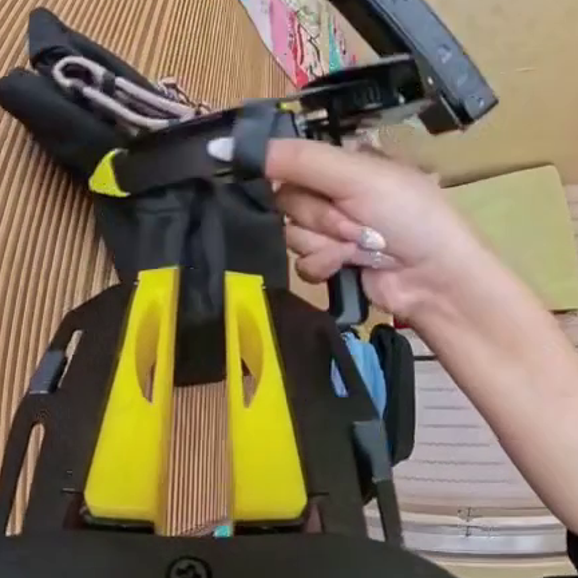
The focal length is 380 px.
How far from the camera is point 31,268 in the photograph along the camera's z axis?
0.733 ft

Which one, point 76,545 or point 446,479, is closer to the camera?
point 76,545

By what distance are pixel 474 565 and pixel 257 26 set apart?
7.473 feet

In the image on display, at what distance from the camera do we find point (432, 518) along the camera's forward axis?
1834 mm

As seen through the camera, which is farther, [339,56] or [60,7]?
[339,56]

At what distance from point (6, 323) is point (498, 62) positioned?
216.5 cm

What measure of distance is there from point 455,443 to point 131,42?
2.79m

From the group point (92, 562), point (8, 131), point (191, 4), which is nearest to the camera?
point (92, 562)

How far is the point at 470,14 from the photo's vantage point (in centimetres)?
130.6

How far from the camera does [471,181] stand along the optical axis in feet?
8.47

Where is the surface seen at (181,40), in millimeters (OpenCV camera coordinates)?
(-126, -323, 412)

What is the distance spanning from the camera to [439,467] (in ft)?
7.84

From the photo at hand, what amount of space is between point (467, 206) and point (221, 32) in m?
2.37

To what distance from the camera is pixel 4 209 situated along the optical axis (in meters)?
0.20

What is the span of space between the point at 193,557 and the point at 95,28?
0.41 metres

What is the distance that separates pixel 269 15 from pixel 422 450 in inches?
103.61

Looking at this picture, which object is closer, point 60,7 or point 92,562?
point 92,562

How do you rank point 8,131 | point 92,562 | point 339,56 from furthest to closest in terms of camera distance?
point 339,56, point 8,131, point 92,562

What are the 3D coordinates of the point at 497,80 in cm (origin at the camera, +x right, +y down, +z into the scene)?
(113.7, -104.9, 167.5)

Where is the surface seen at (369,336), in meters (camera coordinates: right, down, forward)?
(0.199, 0.114, 0.916)

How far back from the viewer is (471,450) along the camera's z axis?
2.35 metres

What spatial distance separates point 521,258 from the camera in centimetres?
228.8

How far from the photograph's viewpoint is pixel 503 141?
2150 mm
